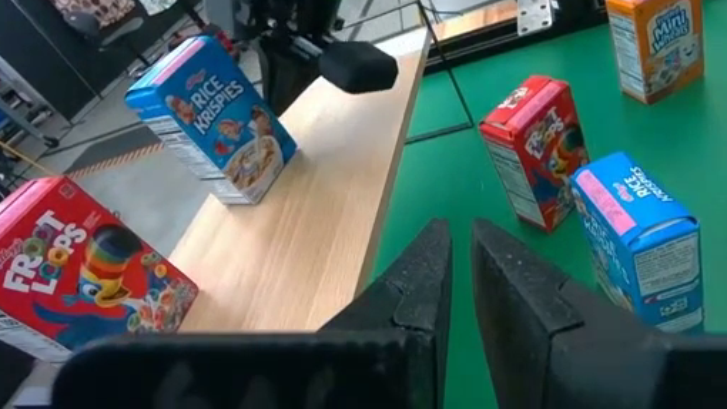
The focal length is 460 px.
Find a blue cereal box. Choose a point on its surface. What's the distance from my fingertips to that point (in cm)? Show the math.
Where the fingertips would meet: pixel (461, 237), depth ≈ 11.0 cm
Blue cereal box: pixel (194, 100), depth ≈ 32.7 cm
Ahead = object depth - fingertip depth = 32.7 - 11.0 = 21.7 cm
Right of the fingertips ≈ -17.0 cm
Down from the fingertips ≈ -5.9 cm
Distance = √(ahead² + right² + down²) = √(21.7² + (-17.0)² + (-5.9)²) = 28.2 cm
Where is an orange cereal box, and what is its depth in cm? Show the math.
Pixel: (653, 7)
Edges: (613, 37), (701, 29)
Span in pixels = √((701 - 613)² + (37 - 29)²) = 88 px
Real span ≈ 8.4 cm
Distance = focal length · real span / span in pixels = 460 · 8.4 / 88 = 43.9 cm
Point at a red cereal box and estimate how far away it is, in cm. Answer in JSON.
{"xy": [67, 282], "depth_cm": 25.6}
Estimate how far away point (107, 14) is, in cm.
453.9
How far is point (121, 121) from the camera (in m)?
4.087
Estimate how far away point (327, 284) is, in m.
0.287
